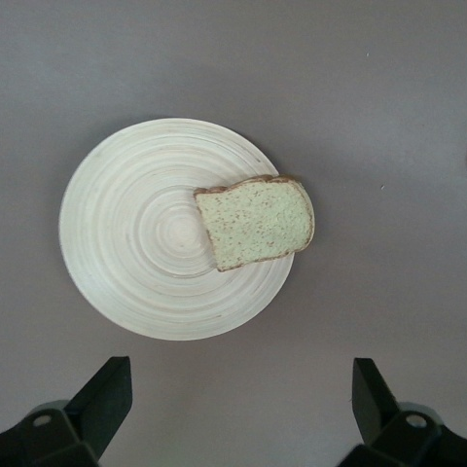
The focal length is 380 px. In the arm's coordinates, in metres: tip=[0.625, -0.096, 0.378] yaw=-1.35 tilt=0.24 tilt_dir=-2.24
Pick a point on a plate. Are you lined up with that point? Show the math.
Plate: at (133, 240)
Where the gripper would land: (217, 215)
Error right in the image ~ -0.115 m
Error up in the image ~ -0.033 m
Image right, in the arm's axes = (cos(yaw), sin(yaw)) = (cos(-1.35), sin(-1.35)) = (0.219, -0.976)
Image up, in the arm's axes = (-sin(yaw), cos(yaw)) = (0.976, 0.219)
Move = error right * image right + error up * image up = -0.115 * (0.219, -0.976) + (-0.033) * (0.976, 0.219) = (-0.057, 0.105) m
New position = tip + move = (0.625, -0.096) + (-0.057, 0.105) = (0.568, 0.009) m
Distance to move = sqrt((-0.057)**2 + 0.105**2) = 0.119 m
Lined up (within 0.02 m)? 0.119 >= 0.02, so no
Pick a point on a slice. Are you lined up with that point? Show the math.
Slice: at (259, 219)
Where the gripper would land: (217, 215)
Error right in the image ~ 0.052 m
Error up in the image ~ -0.004 m
Image right, in the arm's axes = (cos(yaw), sin(yaw)) = (cos(-1.35), sin(-1.35)) = (0.219, -0.976)
Image up, in the arm's axes = (-sin(yaw), cos(yaw)) = (0.976, 0.219)
Move = error right * image right + error up * image up = 0.052 * (0.219, -0.976) + (-0.004) * (0.976, 0.219) = (0.007, -0.052) m
New position = tip + move = (0.625, -0.096) + (0.007, -0.052) = (0.632, -0.148) m
Distance to move = sqrt(0.007**2 + (-0.052)**2) = 0.052 m
Lined up (within 0.02 m)? 0.052 >= 0.02, so no
